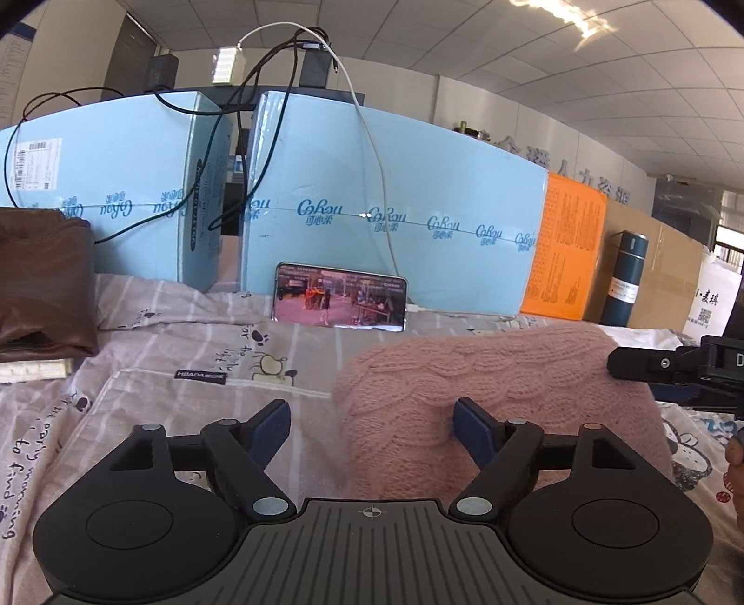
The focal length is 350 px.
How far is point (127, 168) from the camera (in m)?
0.30
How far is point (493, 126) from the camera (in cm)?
366.0
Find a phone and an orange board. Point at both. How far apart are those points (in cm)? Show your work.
Phone: at (311, 295), depth ≈ 38.8 cm
Orange board: at (569, 240), depth ≈ 59.2 cm
Difference in the image plane ≈ 47.3 cm
Depth difference = 59.2 - 38.8 = 20.4 cm
Total distance = √(difference in the image plane² + depth difference²) = √(47.3² + 20.4²) = 51.5 cm
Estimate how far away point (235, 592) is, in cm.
3.7
